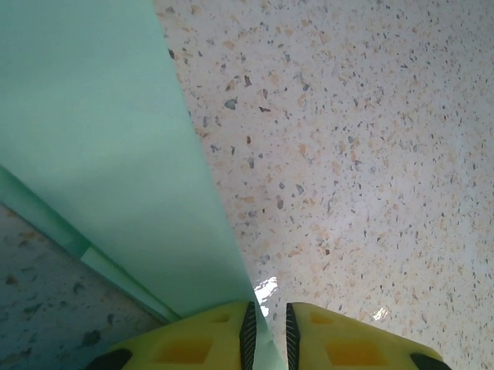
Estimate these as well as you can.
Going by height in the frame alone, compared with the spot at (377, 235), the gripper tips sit lower.
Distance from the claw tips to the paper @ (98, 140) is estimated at 0.07 m.
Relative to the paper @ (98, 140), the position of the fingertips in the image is lower.
